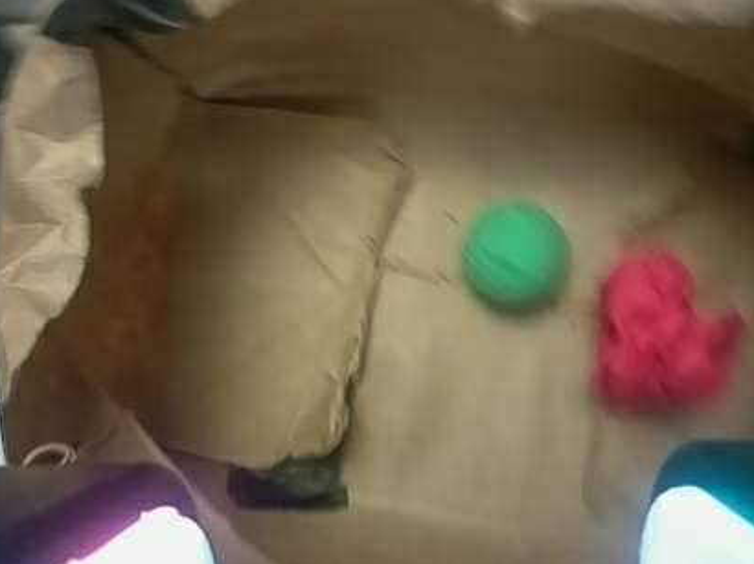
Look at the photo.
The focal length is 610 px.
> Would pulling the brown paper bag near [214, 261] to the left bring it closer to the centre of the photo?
no
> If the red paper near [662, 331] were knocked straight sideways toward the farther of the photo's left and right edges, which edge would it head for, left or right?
left
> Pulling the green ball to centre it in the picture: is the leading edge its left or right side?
left
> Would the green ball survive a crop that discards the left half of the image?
yes
